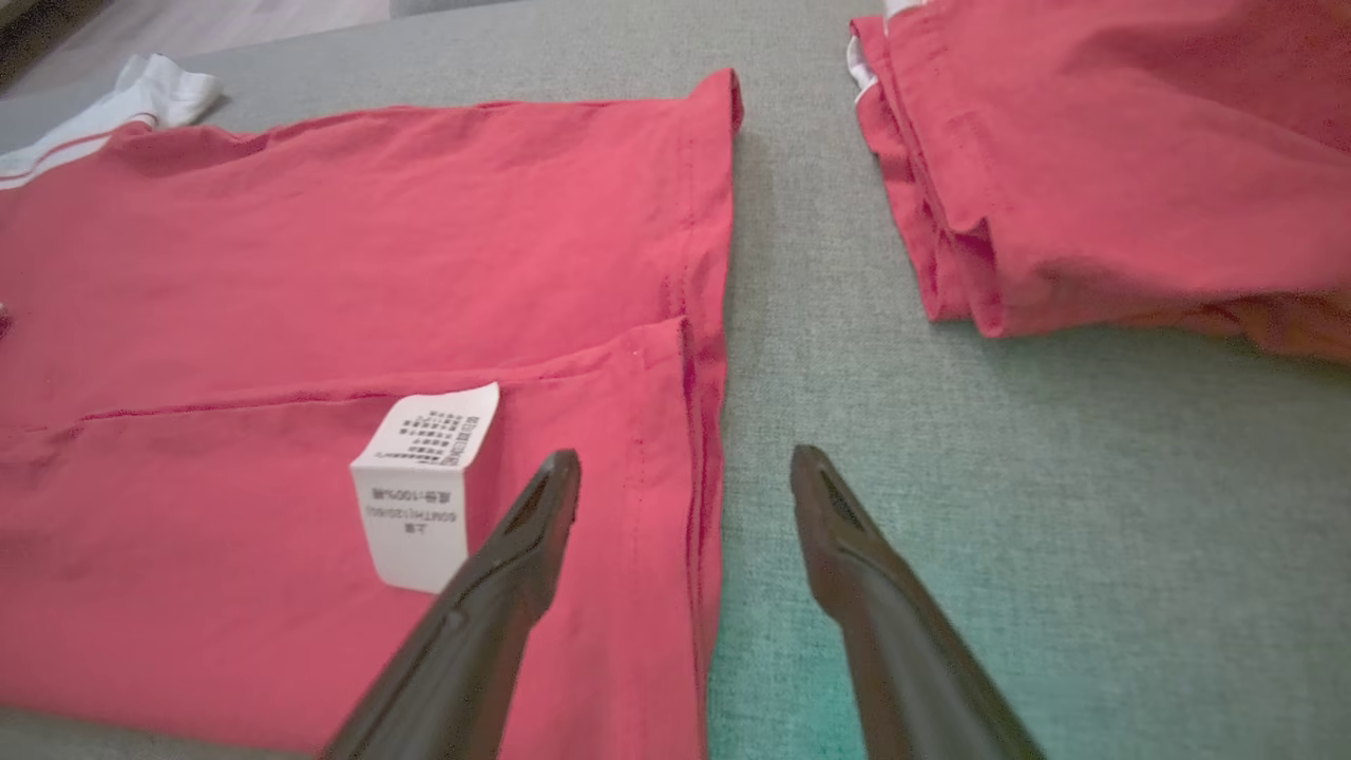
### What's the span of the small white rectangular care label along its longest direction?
4.8 cm

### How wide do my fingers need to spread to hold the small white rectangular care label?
2.6 cm

